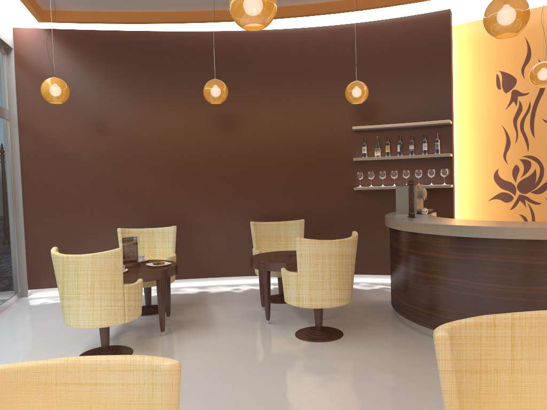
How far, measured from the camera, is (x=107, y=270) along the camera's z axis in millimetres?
3941

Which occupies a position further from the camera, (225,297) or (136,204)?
(136,204)

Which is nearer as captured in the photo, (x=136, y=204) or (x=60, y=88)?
(x=60, y=88)

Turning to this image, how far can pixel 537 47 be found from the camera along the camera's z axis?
652 cm

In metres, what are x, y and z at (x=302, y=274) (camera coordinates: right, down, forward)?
(0.27, 0.64, 4.35)

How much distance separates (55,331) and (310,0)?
5.25 metres

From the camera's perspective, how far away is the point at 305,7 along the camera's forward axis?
261 inches

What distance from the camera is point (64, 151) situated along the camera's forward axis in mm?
6807

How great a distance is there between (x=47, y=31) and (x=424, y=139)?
551 cm

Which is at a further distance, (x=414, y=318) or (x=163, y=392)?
(x=414, y=318)

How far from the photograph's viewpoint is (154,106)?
7.00m

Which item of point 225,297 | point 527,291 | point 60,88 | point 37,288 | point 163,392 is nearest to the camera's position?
point 163,392

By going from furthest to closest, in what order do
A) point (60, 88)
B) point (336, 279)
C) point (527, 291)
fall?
point (60, 88), point (336, 279), point (527, 291)

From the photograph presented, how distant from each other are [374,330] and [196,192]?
11.6 feet

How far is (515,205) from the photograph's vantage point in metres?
6.80

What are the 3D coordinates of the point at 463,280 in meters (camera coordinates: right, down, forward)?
(1.67, 0.66, 4.17)

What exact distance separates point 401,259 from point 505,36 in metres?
2.34

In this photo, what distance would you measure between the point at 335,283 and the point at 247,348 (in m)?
1.01

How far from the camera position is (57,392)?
59.1 inches

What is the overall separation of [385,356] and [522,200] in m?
3.96

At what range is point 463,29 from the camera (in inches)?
279

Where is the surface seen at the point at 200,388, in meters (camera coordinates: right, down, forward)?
(-0.55, 1.38, 3.56)

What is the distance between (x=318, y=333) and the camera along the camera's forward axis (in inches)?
182
